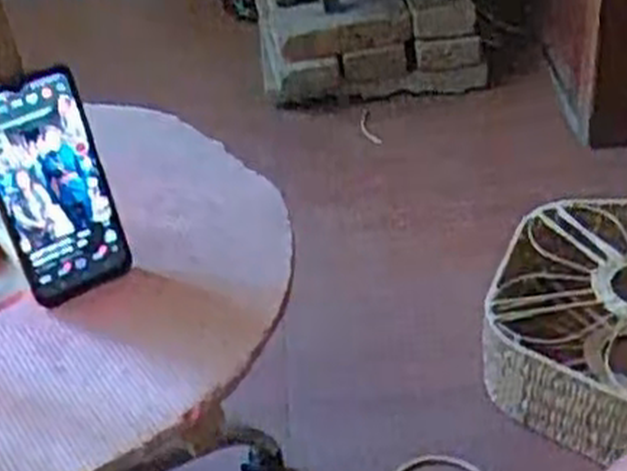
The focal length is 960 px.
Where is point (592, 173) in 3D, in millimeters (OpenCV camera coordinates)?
(451, -101, 1536)

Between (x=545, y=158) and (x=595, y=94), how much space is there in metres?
0.126

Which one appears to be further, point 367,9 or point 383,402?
point 367,9

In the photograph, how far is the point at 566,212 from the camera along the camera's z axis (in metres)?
1.179

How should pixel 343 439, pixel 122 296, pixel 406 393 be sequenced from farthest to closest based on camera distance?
pixel 406 393
pixel 343 439
pixel 122 296

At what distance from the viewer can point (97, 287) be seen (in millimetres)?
700

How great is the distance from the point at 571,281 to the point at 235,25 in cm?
83.0

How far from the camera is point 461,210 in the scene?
51.32 inches

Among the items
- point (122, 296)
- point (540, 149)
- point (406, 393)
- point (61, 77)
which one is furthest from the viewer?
point (540, 149)

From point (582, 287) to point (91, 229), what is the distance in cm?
62.1

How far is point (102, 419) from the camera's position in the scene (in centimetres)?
60.1

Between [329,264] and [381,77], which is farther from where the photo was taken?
[381,77]

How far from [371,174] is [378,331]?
0.330 m

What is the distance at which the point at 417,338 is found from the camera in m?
1.276

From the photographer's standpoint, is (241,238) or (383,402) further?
(383,402)

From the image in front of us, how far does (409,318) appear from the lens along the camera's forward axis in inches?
50.36

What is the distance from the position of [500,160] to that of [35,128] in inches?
40.11

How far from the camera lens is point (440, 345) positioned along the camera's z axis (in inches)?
50.71

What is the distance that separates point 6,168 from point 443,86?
1.167 metres

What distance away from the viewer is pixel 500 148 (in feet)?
4.978

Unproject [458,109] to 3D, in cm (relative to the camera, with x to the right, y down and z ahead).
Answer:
(22.7, -19.8, 150.3)

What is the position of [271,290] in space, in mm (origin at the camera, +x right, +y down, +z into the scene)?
(-30, 40, 695)

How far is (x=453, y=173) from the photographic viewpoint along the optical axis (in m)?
1.562
